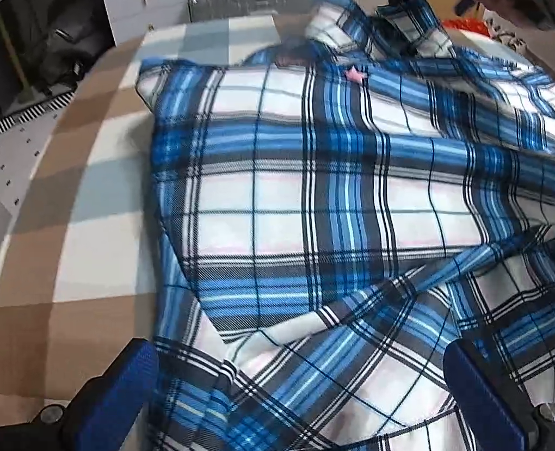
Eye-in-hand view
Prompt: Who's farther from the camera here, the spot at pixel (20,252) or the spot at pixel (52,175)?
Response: The spot at pixel (52,175).

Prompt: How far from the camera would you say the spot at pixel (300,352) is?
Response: 14.8 cm.

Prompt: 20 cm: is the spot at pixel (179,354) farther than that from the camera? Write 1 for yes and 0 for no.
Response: 0

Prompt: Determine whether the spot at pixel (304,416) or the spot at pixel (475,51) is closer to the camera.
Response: The spot at pixel (304,416).

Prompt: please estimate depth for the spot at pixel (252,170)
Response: 17.6 cm.

